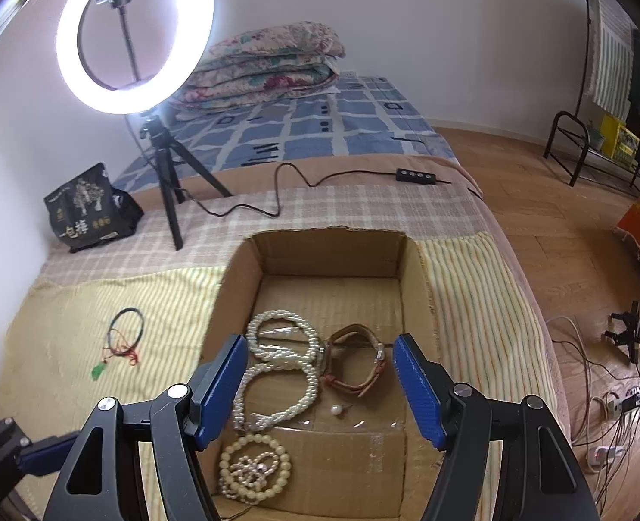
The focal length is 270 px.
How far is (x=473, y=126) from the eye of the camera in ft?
4.325

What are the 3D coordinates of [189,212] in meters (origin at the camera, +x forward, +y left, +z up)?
(0.417, 0.226, 0.085)

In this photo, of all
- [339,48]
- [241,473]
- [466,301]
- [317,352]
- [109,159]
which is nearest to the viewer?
[241,473]

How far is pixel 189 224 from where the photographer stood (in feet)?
1.297

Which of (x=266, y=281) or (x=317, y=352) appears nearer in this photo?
(x=317, y=352)

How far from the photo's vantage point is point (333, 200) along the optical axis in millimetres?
388

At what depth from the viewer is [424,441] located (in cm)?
14.6

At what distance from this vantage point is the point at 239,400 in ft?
0.664

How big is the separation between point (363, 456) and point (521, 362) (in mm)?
179

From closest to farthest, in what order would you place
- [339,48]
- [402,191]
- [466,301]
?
1. [466,301]
2. [402,191]
3. [339,48]

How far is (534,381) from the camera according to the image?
179mm

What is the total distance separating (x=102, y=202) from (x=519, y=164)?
1697 millimetres

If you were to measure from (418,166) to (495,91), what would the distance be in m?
1.407

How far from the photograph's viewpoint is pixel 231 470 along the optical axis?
0.159 metres

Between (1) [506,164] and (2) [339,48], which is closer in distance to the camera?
(2) [339,48]

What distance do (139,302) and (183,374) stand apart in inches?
5.35

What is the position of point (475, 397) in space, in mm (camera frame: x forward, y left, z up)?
(65, -49, -43)

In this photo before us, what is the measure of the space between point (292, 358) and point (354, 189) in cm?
27.8

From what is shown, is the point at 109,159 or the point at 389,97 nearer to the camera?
the point at 109,159

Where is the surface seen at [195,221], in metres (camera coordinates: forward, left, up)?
(0.398, 0.204, 0.066)

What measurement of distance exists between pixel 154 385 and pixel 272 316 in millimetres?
156

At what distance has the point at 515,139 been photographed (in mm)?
1300

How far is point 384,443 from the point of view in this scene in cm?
17.0
